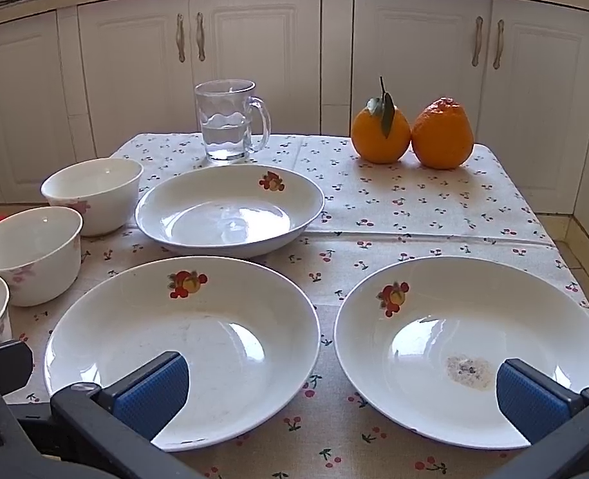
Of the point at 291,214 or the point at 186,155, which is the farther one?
the point at 186,155

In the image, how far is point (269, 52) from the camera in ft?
4.151

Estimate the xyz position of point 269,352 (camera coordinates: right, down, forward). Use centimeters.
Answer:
(-1.7, 7.5, 31.4)

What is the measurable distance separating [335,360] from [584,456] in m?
0.255

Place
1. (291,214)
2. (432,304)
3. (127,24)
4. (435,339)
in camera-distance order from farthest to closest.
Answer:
1. (127,24)
2. (291,214)
3. (432,304)
4. (435,339)

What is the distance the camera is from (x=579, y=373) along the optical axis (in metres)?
0.260

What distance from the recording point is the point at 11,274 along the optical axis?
32.3 centimetres

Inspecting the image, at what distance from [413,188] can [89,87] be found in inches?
47.53

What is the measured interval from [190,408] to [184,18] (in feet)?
4.027

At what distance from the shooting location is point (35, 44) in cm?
129.3

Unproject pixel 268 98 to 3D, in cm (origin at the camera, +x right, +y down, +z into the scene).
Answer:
(-8.0, -40.3, 133.4)

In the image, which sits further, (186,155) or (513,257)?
(186,155)

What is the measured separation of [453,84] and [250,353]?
1.157m

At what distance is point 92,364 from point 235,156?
1.273 ft

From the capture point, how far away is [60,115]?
141.9 centimetres

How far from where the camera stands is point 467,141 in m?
0.572

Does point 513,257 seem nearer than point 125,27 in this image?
Yes

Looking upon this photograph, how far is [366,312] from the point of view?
0.322m

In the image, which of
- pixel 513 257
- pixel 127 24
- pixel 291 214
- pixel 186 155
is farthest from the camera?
pixel 127 24

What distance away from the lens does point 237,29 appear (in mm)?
1240

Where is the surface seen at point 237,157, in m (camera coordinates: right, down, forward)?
(-0.076, -0.109, 0.631)

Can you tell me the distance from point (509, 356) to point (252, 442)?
180mm

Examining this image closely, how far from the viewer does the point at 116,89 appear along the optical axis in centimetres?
135.9
